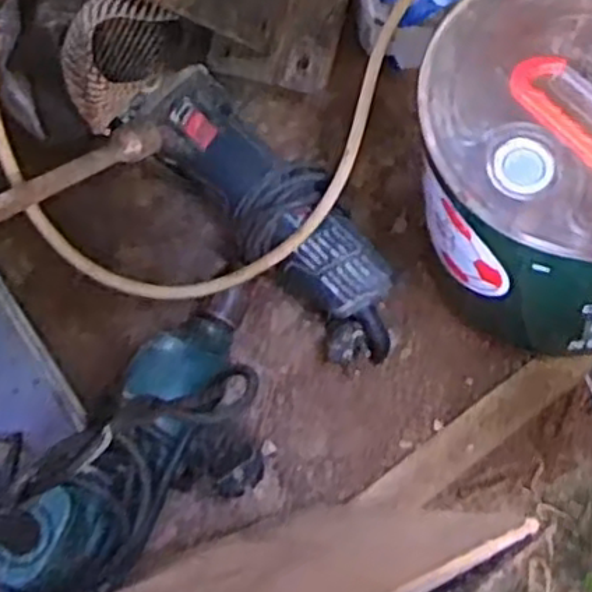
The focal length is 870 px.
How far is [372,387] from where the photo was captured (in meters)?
0.62

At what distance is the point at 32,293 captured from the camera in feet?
2.18

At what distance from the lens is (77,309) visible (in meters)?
0.66

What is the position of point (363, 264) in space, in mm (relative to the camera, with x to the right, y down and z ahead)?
(47, -22, 594)

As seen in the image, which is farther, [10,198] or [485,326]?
[485,326]

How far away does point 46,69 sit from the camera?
0.62m

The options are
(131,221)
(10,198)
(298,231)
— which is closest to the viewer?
(10,198)

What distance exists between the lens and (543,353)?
0.61 m

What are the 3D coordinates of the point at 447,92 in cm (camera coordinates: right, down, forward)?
(8.3, -11.1, 46.1)

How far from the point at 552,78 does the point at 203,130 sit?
260 mm

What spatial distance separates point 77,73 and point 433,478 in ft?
1.16

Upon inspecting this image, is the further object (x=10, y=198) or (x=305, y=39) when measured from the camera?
(x=305, y=39)

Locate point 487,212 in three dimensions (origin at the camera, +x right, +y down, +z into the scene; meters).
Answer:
(0.099, -0.043, 0.441)

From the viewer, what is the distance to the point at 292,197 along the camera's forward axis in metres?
0.59

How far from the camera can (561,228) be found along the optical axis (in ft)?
1.42

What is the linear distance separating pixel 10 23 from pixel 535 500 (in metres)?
0.47

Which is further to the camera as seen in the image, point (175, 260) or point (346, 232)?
point (175, 260)

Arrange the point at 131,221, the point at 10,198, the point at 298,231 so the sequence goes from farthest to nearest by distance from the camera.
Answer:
the point at 131,221 > the point at 298,231 > the point at 10,198

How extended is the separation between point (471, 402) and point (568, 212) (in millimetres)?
204

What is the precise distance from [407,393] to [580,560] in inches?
6.21

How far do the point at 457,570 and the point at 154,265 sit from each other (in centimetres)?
35.0

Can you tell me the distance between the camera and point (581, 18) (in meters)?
0.46

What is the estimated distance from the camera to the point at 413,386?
2.030 feet
